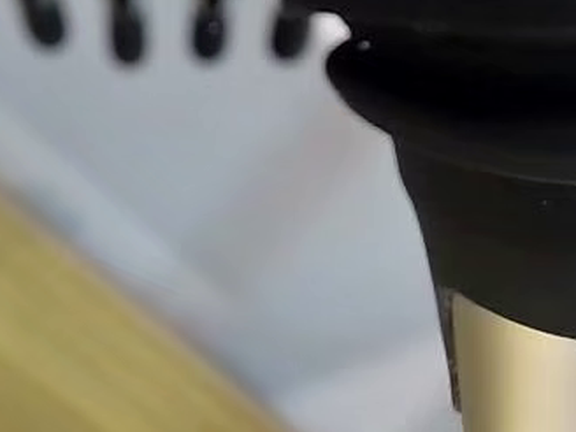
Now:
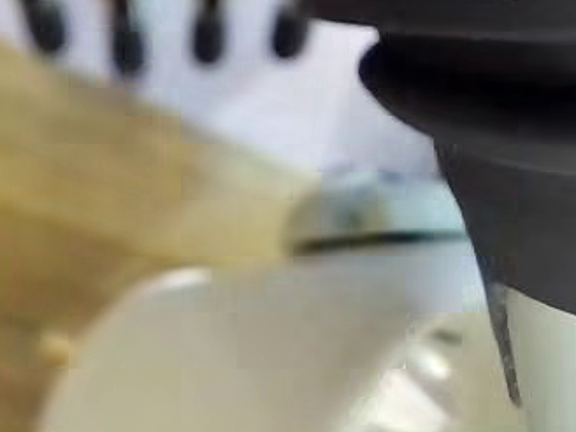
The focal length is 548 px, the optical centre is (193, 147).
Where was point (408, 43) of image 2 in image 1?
on the gripper
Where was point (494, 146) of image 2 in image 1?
on the gripper
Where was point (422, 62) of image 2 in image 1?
on the gripper
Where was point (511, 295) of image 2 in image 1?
on the gripper
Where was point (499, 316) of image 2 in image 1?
on the gripper
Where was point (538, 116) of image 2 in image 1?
on the gripper
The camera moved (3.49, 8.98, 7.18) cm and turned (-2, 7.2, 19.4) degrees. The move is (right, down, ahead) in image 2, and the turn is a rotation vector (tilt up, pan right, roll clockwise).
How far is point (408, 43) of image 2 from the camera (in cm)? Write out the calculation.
Match in image 1: it moves with the camera, so can't triangulate
Depth ≈ 7.5 cm
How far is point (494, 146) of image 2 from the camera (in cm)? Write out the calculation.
Match in image 1: it moves with the camera, so can't triangulate
Depth ≈ 6.5 cm
